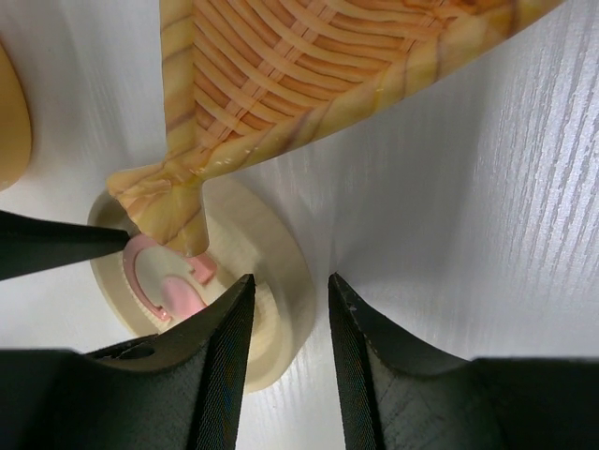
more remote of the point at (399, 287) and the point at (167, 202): point at (399, 287)
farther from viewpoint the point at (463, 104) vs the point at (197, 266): point at (197, 266)
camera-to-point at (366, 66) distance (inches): 3.1
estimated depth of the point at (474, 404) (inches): 1.4
